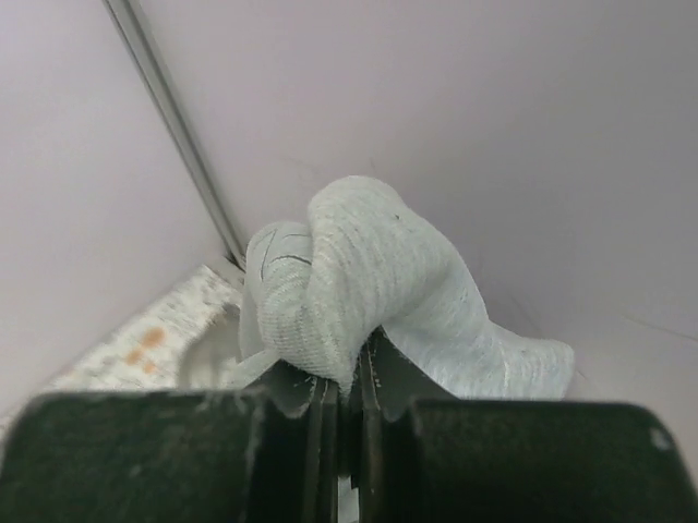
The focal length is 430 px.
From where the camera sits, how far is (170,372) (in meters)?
0.646

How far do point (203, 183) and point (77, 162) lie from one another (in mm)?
179

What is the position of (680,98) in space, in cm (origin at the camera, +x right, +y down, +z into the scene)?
(16.1, -8.3, 20.6)

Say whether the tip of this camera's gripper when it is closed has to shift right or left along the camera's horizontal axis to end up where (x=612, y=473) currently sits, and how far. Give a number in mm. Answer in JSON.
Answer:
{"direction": "right", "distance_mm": 20}

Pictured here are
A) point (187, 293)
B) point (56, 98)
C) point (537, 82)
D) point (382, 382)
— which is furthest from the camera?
point (187, 293)

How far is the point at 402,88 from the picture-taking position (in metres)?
0.314

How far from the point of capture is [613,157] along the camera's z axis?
0.800 ft

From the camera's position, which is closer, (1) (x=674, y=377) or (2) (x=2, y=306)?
(1) (x=674, y=377)

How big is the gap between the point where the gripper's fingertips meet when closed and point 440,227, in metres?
0.249

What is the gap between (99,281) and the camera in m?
0.653

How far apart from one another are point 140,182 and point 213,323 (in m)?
0.240

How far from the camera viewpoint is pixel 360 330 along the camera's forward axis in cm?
11.0

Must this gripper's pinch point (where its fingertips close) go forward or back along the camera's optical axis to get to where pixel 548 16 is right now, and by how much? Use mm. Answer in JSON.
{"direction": "forward", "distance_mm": 73}

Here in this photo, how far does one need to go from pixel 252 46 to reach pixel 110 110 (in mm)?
269

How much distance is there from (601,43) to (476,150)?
10.3cm

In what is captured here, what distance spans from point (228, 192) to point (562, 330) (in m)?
0.513

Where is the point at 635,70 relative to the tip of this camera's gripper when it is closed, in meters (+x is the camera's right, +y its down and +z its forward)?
(0.144, -0.116, 0.062)

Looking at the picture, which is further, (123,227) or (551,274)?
(123,227)

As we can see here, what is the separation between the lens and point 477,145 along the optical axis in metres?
0.302

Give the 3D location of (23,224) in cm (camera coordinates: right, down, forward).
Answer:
(-41.9, -5.4, 53.9)

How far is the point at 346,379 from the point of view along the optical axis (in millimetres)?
93

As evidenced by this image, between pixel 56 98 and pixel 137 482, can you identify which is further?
pixel 56 98

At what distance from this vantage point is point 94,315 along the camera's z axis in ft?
2.209

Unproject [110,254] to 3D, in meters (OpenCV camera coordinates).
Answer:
(-0.366, -0.020, 0.645)

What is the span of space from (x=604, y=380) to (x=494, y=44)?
0.287m

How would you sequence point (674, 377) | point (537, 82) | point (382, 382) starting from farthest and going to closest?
point (674, 377)
point (537, 82)
point (382, 382)

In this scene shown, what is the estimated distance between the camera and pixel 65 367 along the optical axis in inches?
26.51
